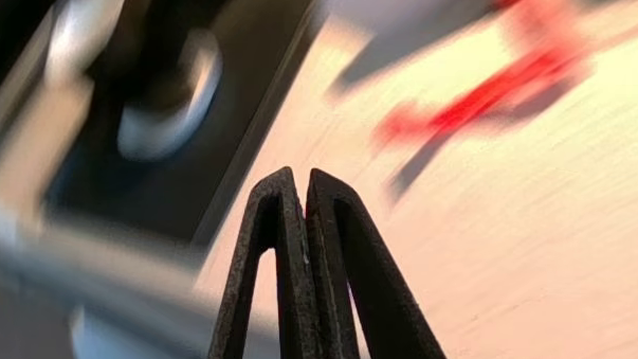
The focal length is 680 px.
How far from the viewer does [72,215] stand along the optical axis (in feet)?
2.239

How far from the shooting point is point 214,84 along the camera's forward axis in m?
0.651

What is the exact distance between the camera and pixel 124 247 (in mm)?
602

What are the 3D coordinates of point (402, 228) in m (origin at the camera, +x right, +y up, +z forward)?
(0.050, -0.030, 0.433)

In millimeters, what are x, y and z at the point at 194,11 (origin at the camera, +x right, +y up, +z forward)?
(-140, 185, 755)

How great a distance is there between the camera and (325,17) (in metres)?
0.601

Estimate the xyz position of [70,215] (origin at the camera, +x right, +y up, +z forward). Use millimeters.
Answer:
(-258, -37, 685)

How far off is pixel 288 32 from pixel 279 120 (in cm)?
10.2

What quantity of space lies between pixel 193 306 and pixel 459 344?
213mm

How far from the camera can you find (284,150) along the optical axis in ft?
1.773

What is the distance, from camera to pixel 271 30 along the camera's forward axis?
2.113ft

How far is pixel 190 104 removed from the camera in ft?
2.113

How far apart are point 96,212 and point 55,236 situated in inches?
2.56

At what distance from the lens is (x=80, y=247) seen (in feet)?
2.112

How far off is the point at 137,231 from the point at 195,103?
0.437ft

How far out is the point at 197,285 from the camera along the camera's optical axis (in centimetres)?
51.0
